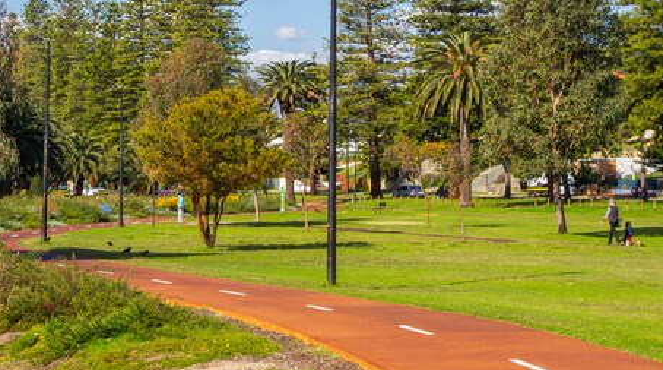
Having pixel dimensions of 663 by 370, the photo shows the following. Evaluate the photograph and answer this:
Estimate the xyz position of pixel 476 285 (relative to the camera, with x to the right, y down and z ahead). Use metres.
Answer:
(3.23, 2.26, 27.96)

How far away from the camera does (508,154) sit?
5085cm

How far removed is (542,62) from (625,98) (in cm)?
445

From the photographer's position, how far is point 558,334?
721 inches

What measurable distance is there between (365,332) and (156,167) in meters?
22.3

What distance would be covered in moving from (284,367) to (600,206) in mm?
60273

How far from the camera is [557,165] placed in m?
49.7

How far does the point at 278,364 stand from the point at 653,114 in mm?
59655

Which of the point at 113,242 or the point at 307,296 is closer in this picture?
the point at 307,296

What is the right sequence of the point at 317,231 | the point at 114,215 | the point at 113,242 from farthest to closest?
the point at 114,215 > the point at 317,231 > the point at 113,242

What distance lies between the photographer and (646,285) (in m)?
28.9

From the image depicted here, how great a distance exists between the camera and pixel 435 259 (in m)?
37.5

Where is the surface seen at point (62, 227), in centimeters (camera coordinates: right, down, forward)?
(-1310, 208, 5825)

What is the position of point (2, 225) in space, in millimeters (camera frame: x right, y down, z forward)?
(-16265, 2047, 58870)

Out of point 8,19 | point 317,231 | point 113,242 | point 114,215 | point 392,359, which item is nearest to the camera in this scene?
point 392,359

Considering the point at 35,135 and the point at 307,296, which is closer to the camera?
the point at 307,296

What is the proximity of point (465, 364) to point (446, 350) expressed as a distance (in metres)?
1.30

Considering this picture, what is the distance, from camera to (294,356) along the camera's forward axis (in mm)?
16136

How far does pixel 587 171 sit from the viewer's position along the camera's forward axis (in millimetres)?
79038

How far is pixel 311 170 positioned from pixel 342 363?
6408cm

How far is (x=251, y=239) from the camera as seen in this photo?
48.5 m

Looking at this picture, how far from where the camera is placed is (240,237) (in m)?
49.7
